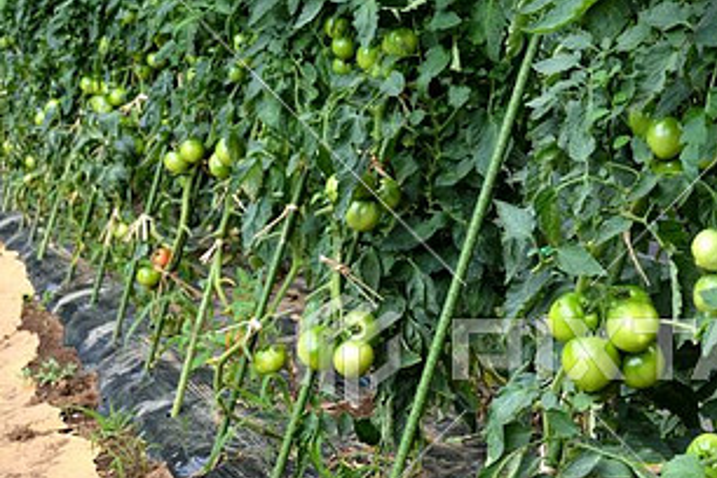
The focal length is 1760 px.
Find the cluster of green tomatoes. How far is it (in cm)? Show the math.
Location: (612, 345)
Edge pixels: (549, 322), (661, 354)
Apparent size = sqrt((661 - 549)**2 + (354 - 322)**2) = 116 px
Physical size ~ 13.5 cm
Distance from the camera = focal length * physical size / apparent size = 1760 * 13.5 / 116 = 204.8 cm
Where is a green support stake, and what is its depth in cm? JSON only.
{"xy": [444, 331], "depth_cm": 259.2}
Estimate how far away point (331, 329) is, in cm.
290.9
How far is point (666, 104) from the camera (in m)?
2.087
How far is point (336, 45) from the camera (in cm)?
289.6
